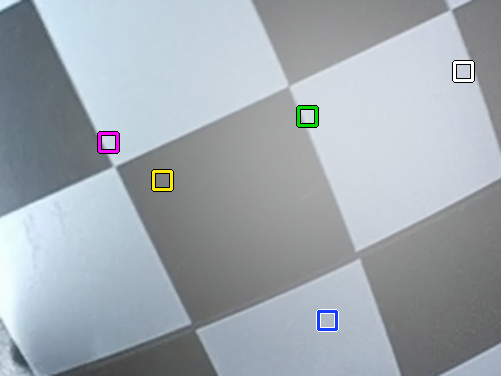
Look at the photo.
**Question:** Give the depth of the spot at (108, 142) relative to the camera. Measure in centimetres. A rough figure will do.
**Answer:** 10 centimetres

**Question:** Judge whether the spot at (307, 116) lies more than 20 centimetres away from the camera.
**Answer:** no

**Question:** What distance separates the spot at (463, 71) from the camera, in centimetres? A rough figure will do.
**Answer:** 10 centimetres

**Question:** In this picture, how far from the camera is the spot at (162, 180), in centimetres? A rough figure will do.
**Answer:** 10 centimetres

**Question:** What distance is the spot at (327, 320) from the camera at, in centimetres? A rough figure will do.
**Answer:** 11 centimetres

